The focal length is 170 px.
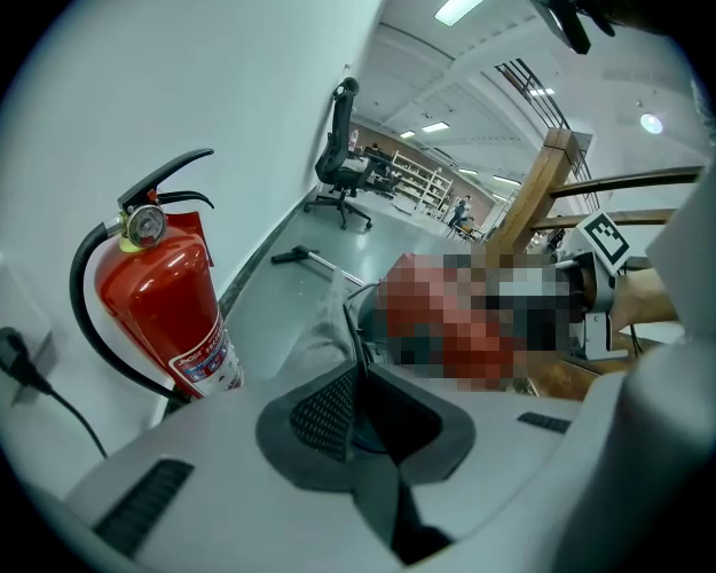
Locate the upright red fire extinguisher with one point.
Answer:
(166, 301)

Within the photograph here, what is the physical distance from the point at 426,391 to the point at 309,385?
0.182ft

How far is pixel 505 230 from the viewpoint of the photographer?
75.9 cm

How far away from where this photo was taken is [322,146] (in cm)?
136.3

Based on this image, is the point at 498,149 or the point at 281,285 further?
the point at 498,149

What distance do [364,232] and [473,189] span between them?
561.1 cm

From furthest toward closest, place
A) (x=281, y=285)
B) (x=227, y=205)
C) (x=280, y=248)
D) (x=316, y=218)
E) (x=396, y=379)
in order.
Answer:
(x=316, y=218)
(x=280, y=248)
(x=281, y=285)
(x=227, y=205)
(x=396, y=379)

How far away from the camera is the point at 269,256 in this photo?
0.779m

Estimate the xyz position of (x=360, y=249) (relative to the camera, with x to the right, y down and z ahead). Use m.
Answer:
(0.017, -0.272, 1.235)

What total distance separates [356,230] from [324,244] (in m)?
0.528

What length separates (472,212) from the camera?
15.604ft

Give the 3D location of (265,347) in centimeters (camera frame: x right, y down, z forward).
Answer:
(-27.5, 18.5, 46.3)

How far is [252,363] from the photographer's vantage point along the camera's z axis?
0.413 metres

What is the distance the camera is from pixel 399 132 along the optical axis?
4429mm

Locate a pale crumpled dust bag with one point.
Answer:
[321, 334]

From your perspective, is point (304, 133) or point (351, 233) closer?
point (304, 133)

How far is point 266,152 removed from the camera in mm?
435

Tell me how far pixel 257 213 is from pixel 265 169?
0.165 m

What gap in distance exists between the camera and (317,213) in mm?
1479
